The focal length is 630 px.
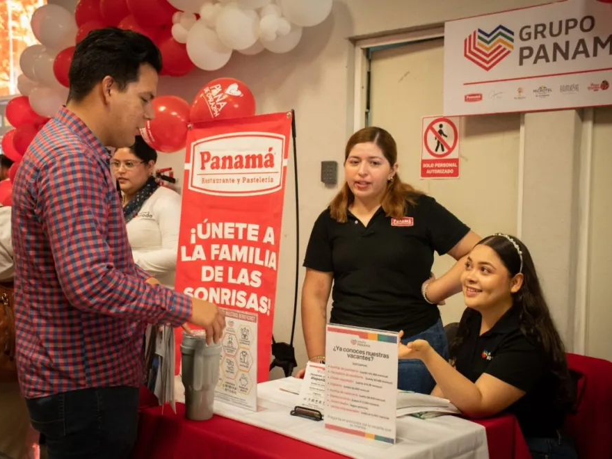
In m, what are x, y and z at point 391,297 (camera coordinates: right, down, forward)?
(0.27, 0.22, 2.04)

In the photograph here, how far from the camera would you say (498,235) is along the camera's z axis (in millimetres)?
1834

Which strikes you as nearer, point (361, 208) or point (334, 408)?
point (334, 408)

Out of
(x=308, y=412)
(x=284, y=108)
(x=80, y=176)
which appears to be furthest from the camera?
(x=284, y=108)

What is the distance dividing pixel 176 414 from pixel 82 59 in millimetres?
853

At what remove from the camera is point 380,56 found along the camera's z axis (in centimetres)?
347

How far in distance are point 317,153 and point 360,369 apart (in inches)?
92.0

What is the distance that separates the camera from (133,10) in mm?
3482

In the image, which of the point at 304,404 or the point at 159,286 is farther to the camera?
the point at 304,404

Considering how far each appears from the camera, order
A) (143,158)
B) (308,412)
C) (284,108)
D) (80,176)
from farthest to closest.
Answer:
(284,108) → (143,158) → (308,412) → (80,176)

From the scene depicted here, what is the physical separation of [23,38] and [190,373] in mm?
5798

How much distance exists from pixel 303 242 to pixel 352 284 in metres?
1.63

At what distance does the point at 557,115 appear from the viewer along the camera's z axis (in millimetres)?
2776

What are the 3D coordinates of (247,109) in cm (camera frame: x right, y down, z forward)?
(-28, -58, 305)

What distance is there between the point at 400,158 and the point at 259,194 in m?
1.67

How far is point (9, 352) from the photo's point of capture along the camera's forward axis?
2.05 m

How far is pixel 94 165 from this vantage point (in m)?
1.26

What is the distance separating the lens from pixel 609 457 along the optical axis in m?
2.10

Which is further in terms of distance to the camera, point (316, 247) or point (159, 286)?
point (316, 247)

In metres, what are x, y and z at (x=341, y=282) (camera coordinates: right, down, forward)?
(0.12, 0.18, 2.12)

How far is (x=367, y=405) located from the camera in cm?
135

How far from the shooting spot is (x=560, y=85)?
8.98 ft

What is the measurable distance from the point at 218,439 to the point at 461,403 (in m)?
0.57
